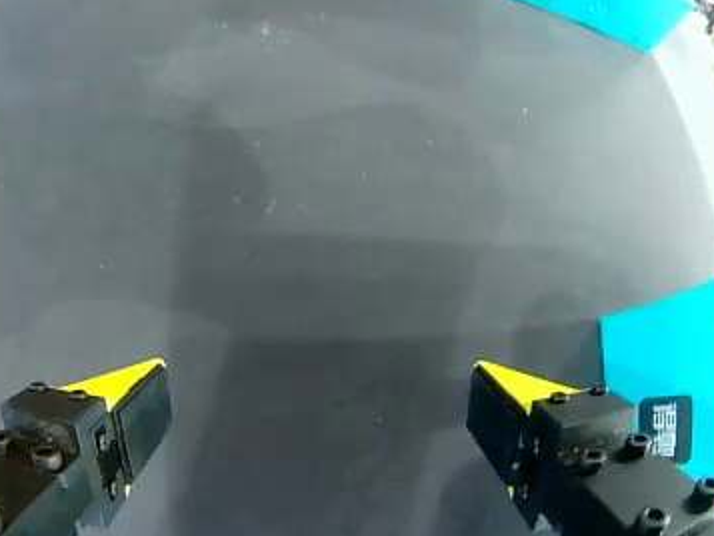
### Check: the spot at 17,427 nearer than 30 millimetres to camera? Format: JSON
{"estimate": false}

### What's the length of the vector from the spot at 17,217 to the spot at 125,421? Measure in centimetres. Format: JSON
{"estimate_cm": 25.4}

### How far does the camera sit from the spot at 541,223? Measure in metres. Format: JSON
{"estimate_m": 0.347}

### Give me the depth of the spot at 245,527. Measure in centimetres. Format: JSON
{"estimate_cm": 22.9}

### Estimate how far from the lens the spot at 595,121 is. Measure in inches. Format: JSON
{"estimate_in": 16.2}

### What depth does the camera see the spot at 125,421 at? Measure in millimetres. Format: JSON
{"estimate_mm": 84}

